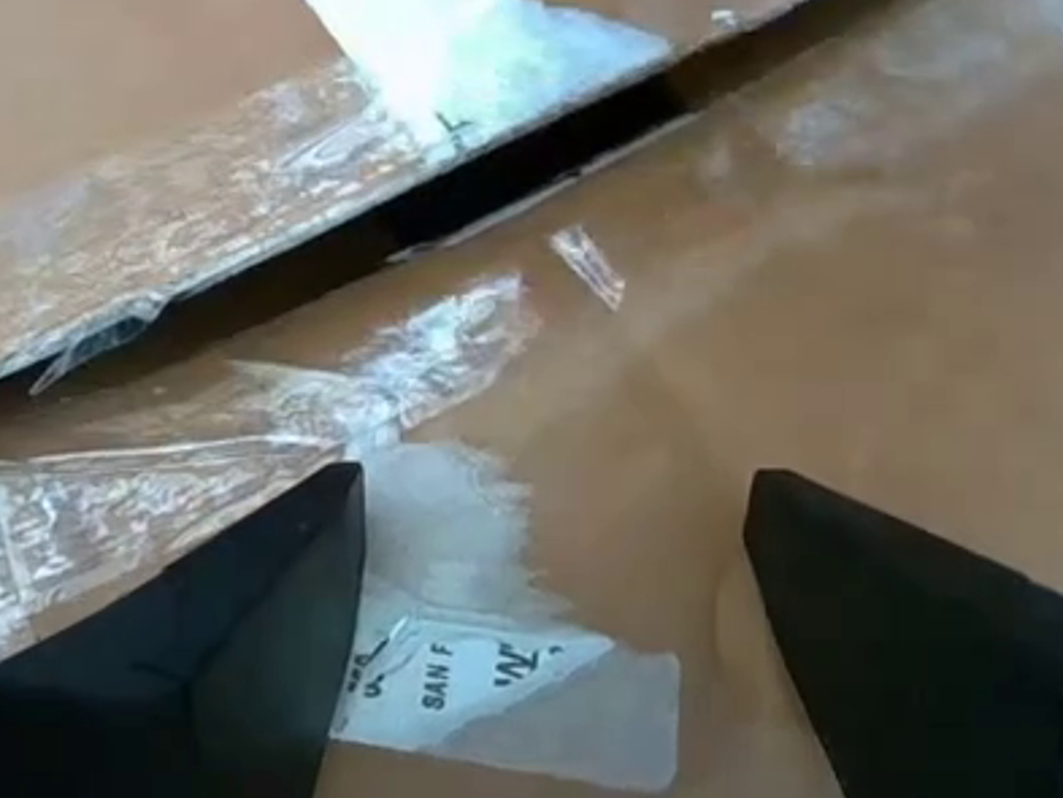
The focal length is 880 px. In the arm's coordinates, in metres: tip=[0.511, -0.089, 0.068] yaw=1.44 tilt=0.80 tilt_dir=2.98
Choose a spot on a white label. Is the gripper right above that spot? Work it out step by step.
White label: pixel (480, 672)
Going straight down, the gripper lands at: (540, 510)
Error right in the image ≈ -0.009 m
Error up in the image ≈ -0.019 m
Image right, in the arm's axes = (cos(yaw), sin(yaw)) = (cos(1.44), sin(1.44)) = (0.130, 0.991)
Image up, in the arm's axes = (-sin(yaw), cos(yaw)) = (-0.991, 0.130)
Move = error right * image right + error up * image up = -0.009 * (0.130, 0.991) + (-0.019) * (-0.991, 0.130) = (0.018, -0.011) m
New position = tip + move = (0.511, -0.089) + (0.018, -0.011) = (0.529, -0.100) m
Length of the move = sqrt(0.018^2 + (-0.011)^2) = 0.021 m
Lined up (within 0.02 m)? 0.021 >= 0.02, so no
